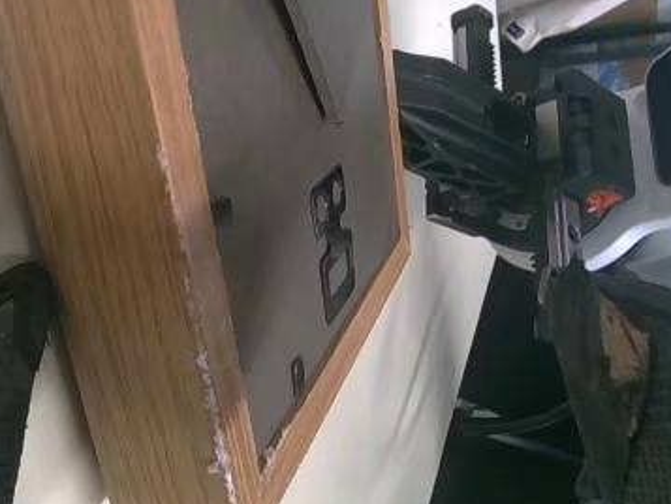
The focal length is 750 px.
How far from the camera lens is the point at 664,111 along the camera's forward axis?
238 mm

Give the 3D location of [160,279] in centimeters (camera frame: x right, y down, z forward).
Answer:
(-2.1, 0.3, 8.8)

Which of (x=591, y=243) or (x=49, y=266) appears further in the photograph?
(x=591, y=243)

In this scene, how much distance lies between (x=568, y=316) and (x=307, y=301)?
46 mm

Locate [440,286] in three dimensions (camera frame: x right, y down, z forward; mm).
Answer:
(47, 16, 354)

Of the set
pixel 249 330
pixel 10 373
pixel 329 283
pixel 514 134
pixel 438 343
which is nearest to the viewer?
pixel 10 373

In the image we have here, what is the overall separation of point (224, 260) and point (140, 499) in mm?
39

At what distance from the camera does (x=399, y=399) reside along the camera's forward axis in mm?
290

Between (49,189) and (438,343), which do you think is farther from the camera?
(438,343)

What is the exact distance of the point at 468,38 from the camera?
0.26 m

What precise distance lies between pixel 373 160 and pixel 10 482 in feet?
0.36

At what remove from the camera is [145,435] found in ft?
0.33

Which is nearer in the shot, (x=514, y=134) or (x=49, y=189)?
(x=49, y=189)

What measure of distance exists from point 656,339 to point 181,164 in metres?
0.05

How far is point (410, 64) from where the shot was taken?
210mm

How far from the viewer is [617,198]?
24.2 cm

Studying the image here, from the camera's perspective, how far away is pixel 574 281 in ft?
0.33

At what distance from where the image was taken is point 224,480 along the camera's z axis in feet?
0.33

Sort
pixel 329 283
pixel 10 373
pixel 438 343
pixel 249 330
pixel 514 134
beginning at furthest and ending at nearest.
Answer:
pixel 438 343 > pixel 514 134 > pixel 329 283 > pixel 249 330 > pixel 10 373

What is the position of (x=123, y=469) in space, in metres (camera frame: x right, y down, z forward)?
(-0.031, 0.031, 0.105)

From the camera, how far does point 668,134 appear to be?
0.24m

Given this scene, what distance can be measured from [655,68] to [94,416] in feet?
0.69

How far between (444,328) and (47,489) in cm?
27.9
